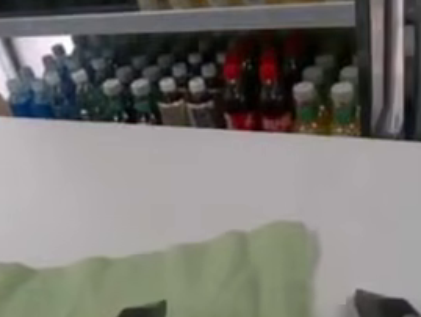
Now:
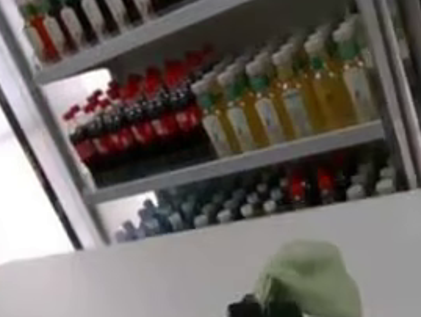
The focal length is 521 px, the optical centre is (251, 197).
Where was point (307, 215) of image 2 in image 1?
[187, 144]
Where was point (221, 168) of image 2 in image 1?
[145, 24]
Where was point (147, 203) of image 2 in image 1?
[57, 49]
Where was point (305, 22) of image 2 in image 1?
out of view
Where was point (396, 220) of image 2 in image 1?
[323, 200]
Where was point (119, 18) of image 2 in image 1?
out of view
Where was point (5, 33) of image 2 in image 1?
out of view
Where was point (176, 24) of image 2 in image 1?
out of view
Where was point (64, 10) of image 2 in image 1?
out of view
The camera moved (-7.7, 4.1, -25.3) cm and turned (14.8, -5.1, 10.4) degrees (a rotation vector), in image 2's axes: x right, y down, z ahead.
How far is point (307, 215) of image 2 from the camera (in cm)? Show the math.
Match in image 1: (187, 144)
Lens distortion: small
Without the rotation = (187, 144) rotated by (-14.8, 5.1, -10.4) degrees = (237, 287)
Shift in y = 287 - 215 = 72 px
Pixels from centre = 287 - 197 = 90 px
Depth = (focal length * move down - pixels from centre * move ahead) / shift = (521 * 4.1 - 90 * (-25.3)) / 72 = (2136.1 - (-2277)) / 72 = 4413.1 / 72 = 61.3 cm
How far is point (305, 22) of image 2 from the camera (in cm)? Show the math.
Match in image 1: out of view, so can't triangulate
Estimated depth ≈ 138.2 cm
